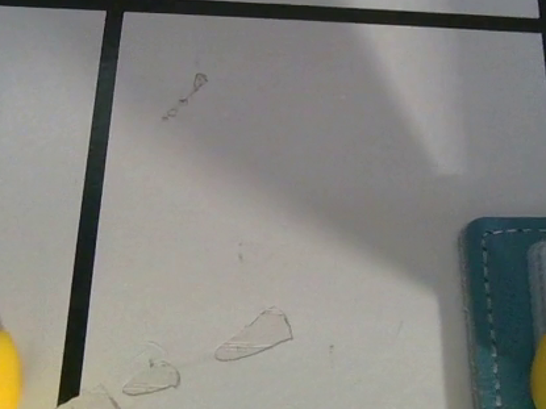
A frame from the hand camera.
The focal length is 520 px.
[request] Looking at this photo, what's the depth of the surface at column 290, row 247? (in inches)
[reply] 4.2 inches
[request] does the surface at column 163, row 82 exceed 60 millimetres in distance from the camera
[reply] Yes
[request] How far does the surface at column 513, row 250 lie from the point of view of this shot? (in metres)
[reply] 0.103 metres
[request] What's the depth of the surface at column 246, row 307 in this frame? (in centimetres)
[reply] 10.3 centimetres
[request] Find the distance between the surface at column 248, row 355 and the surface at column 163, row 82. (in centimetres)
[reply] 5.9 centimetres
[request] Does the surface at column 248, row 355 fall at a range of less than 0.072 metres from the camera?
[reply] No
